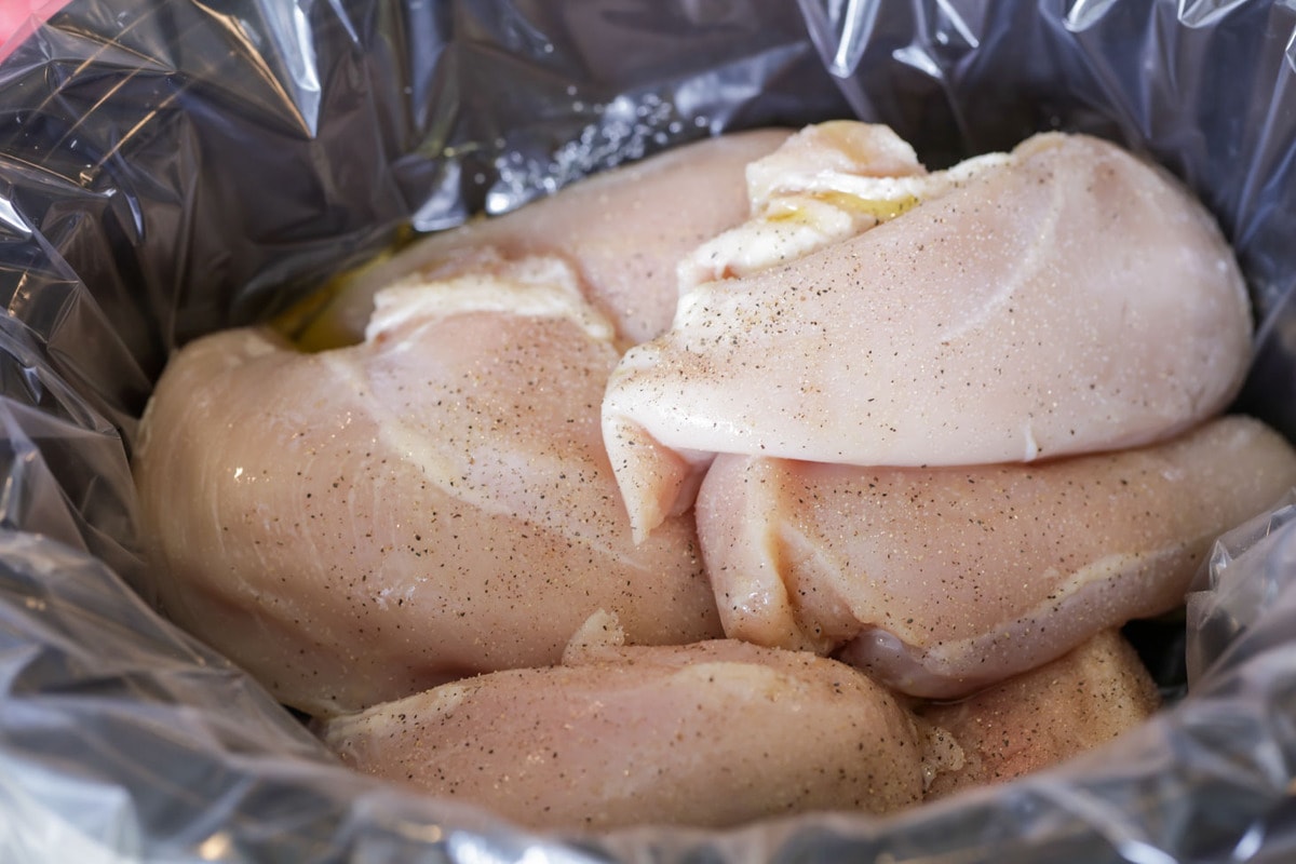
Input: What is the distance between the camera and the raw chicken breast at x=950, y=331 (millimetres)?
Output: About 396 mm.
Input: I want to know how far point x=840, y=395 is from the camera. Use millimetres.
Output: About 390 mm.
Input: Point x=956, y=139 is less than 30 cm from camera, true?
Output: No.
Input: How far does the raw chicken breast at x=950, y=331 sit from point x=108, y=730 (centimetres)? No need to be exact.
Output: About 22 cm.
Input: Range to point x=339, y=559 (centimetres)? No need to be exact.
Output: About 40 cm.
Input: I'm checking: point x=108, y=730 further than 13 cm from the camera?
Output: Yes.
